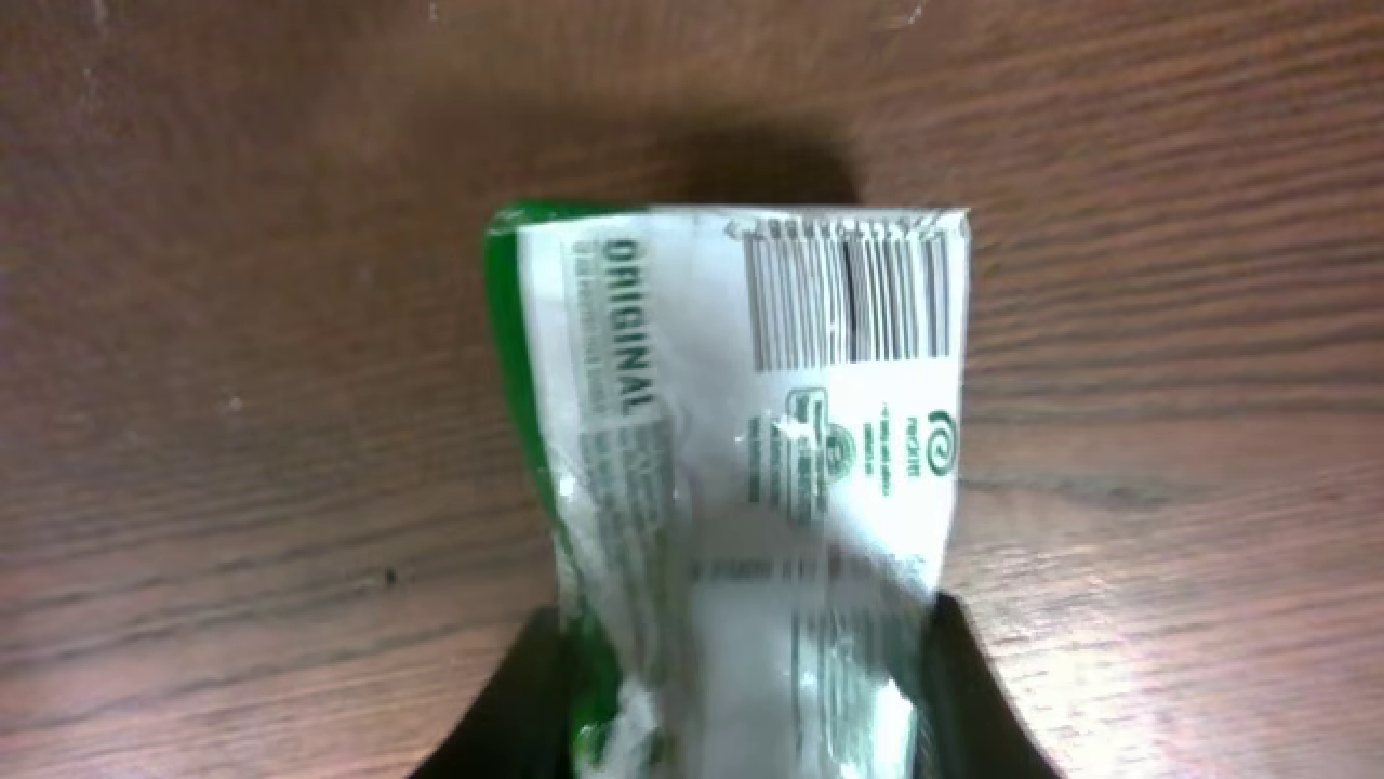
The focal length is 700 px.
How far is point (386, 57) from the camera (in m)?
0.11
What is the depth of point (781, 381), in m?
0.07
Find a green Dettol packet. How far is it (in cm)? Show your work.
Position in the image: (732, 338)
Edges: (542, 490), (955, 496)
Apparent size = sqrt((955 - 542)^2 + (496 - 490)^2) = 413 px
True size: about 4.6 cm
Depth = focal length * true size / apparent size = 700 * 4.6 / 413 = 7.8 cm
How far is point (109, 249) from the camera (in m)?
0.11
